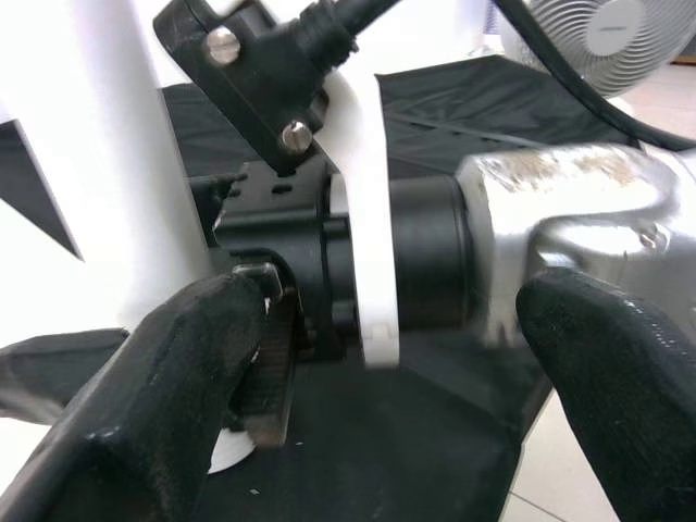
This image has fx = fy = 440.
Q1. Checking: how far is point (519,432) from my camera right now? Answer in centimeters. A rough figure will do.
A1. The camera is 21 centimeters from point (519,432).

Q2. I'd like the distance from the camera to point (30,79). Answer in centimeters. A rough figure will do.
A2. 9 centimeters, roughly.

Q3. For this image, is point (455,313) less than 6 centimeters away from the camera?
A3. No

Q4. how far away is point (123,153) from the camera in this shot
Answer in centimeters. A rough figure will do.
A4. 10 centimeters.

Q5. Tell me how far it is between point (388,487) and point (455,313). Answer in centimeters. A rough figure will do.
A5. roughly 11 centimeters

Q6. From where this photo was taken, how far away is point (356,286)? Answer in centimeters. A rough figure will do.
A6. Looks like 11 centimeters.

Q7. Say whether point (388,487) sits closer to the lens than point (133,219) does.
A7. No

